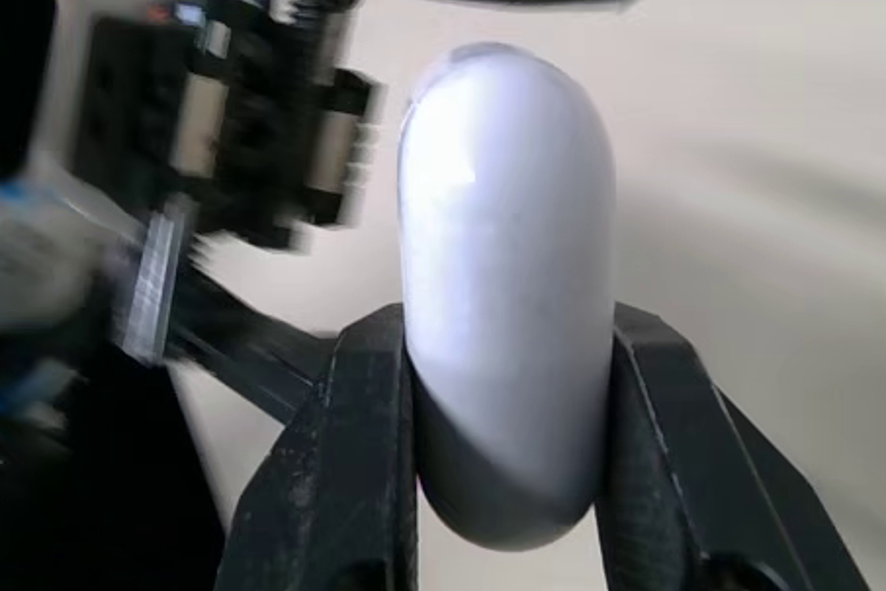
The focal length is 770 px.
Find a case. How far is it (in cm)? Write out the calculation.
Position in the image: (505, 267)
Edge pixels: (506, 45), (506, 550)
Span in pixels = 550 - 45 = 505 px
True span ~ 5.1 cm
Depth = focal length * true span / span in pixels = 770 * 5.1 / 505 = 7.8 cm
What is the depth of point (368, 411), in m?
0.07
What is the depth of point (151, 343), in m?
0.16
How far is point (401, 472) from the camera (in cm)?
6.6
